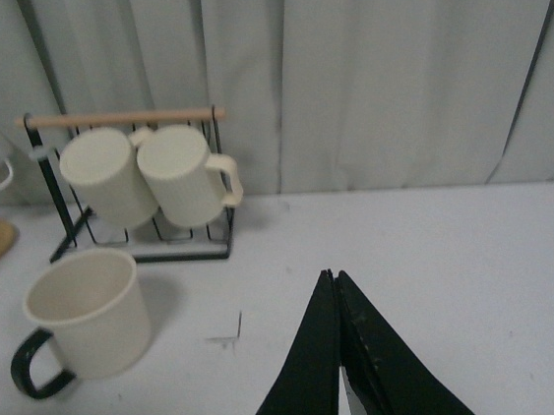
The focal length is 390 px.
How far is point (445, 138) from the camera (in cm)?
56.6
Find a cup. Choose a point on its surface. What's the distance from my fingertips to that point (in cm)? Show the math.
Where the fingertips would meet: pixel (316, 278), depth ≈ 10.0 cm
Cup: pixel (85, 303), depth ≈ 39.2 cm
Forward = object depth - fingertip depth = 39.2 - 10.0 = 29.2 cm
Right of the fingertips ≈ -21.0 cm
Down from the fingertips ≈ 9.1 cm
Total distance = √(forward² + right² + down²) = √(29.2² + (-21.0)² + 9.1²) = 37.1 cm
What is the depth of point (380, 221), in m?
0.560
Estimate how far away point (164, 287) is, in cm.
45.9
